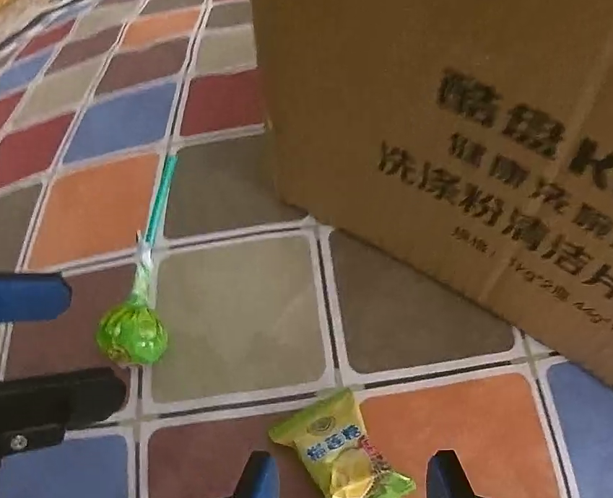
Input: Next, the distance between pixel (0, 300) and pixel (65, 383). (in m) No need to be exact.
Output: 0.05 m
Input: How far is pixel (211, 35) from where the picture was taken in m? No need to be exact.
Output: 0.33 m
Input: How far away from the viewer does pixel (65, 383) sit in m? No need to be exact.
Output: 0.10 m
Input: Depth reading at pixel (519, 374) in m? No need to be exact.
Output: 0.15 m
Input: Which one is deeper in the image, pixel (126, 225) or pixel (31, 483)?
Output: pixel (126, 225)
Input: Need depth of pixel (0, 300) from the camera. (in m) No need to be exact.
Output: 0.13 m
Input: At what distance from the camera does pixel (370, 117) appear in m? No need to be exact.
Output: 0.13 m
